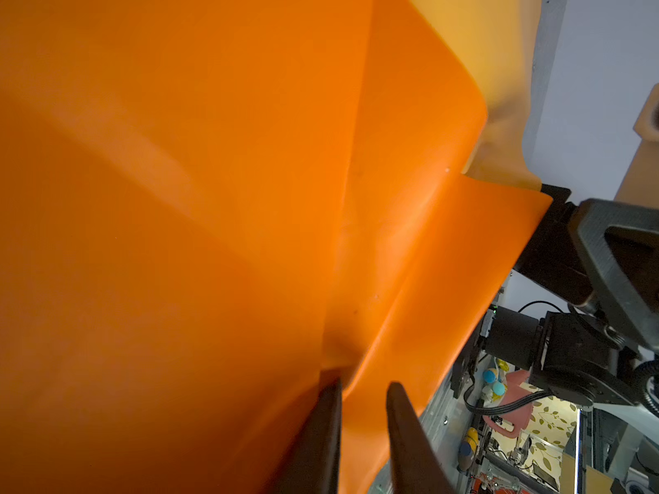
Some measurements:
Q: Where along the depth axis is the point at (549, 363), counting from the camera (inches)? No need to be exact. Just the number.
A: 11
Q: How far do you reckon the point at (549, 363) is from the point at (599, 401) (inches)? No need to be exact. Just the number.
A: 2
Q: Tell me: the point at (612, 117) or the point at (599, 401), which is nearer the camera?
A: point at (599, 401)
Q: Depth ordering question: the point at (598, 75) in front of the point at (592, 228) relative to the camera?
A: No
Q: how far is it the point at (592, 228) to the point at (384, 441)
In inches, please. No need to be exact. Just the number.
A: 5
